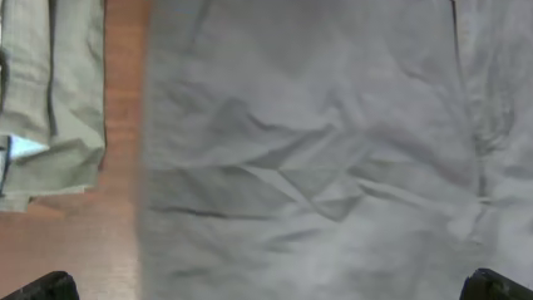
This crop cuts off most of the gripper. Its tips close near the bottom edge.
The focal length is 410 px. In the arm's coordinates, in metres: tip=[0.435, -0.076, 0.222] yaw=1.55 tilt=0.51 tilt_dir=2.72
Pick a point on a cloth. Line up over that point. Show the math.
Cloth: at (409, 98)
Spot straight below the gripper: (206, 193)
Gap right in the picture ≈ 0.172 m
Gap up in the picture ≈ 0.081 m
Picture right, in the arm's axes = (cos(yaw), sin(yaw)) = (cos(1.55), sin(1.55)) = (0.021, 1.000)
Picture up, in the arm's axes = (-sin(yaw), cos(yaw)) = (-1.000, 0.021)
Move = gap right × picture right + gap up × picture up = 0.172 × (0.021, 1.000) + 0.081 × (-1.000, 0.021) = (-0.077, 0.174) m
Goal = tip + move = (0.435, -0.076) + (-0.077, 0.174) = (0.358, 0.098) m
Length of the move = √((-0.077)² + 0.174²) = 0.190 m
Lined up before the move (within 0.02 m)? 0.190 ≥ 0.02, so no
